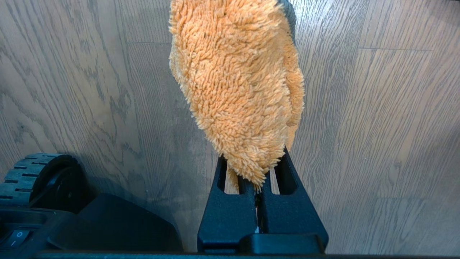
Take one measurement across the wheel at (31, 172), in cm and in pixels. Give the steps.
Real size ≈ 6.4 cm
Edges: (23, 159), (43, 190)
Apparent size = √((43 - 23)² + (190 - 159)²) = 37 px
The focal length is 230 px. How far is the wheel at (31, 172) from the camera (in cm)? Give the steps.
Depth = focal length · real size / apparent size = 230 · 6.4 / 37 = 39.8 cm
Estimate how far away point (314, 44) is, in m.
0.366
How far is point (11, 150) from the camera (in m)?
0.457
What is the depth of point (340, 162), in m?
0.467
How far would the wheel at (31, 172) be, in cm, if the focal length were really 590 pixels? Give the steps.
Depth = focal length · real size / apparent size = 590 · 6.4 / 37 = 102.1 cm
